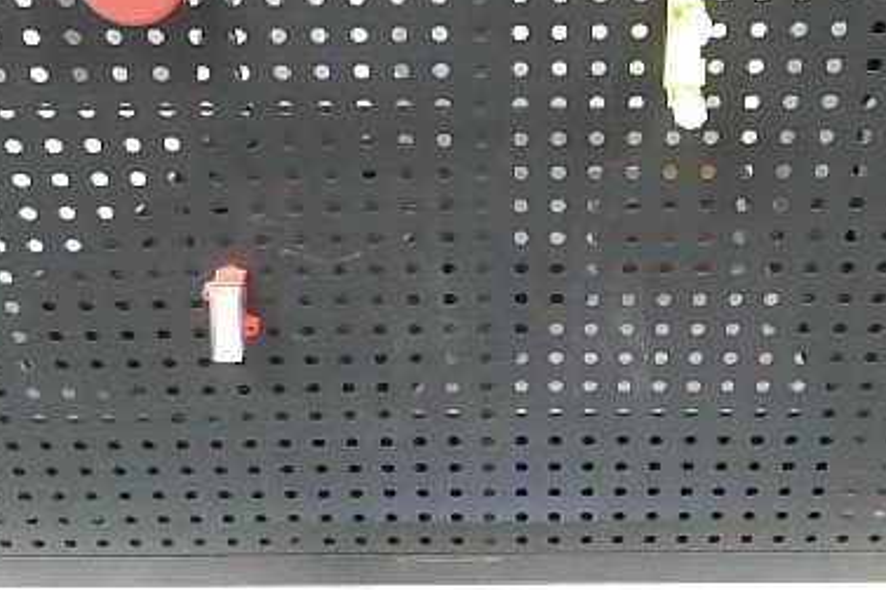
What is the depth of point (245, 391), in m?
0.532
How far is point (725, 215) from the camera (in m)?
0.492
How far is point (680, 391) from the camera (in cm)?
53.2
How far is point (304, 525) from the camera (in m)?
0.569
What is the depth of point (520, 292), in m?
0.509
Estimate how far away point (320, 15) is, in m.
0.450
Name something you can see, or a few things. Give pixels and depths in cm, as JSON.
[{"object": "black perforated pegboard panel", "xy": [313, 90], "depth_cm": 46.4}]
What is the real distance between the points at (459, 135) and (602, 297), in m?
0.099
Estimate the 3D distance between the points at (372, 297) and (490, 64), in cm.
12.1
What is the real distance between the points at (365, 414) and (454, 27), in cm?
19.6
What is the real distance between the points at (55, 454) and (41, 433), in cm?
1.4
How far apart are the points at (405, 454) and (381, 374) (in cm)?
4.6
